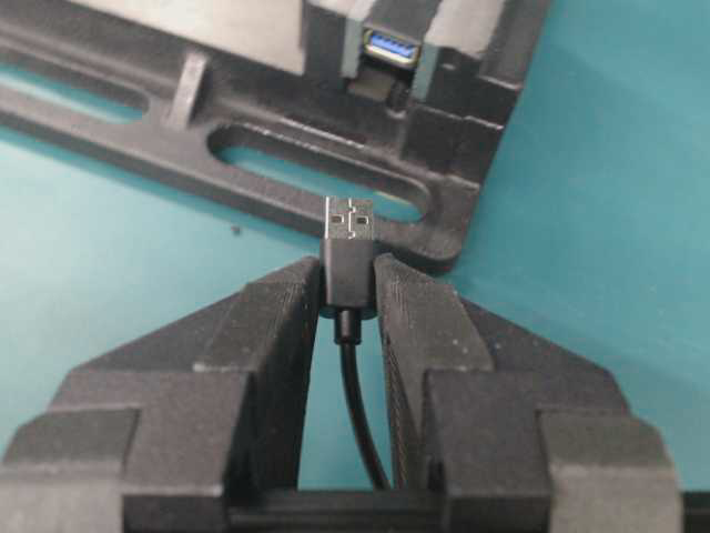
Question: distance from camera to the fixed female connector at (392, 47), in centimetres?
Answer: 21.1 centimetres

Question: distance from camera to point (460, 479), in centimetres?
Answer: 7.1 centimetres

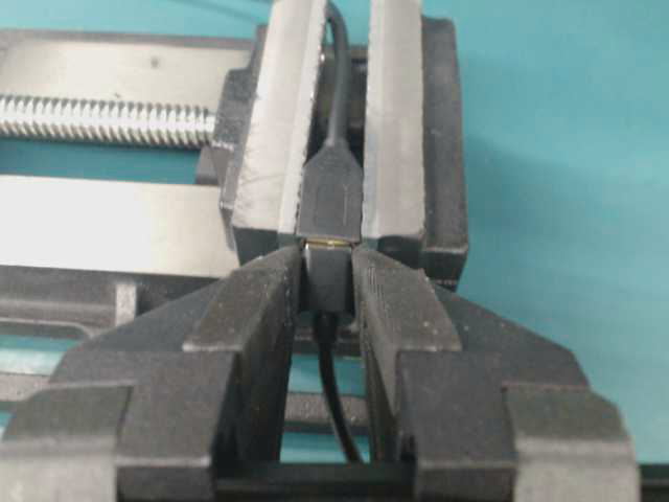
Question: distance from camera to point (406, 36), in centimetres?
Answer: 23.9 centimetres

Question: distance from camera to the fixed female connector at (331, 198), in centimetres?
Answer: 19.6 centimetres

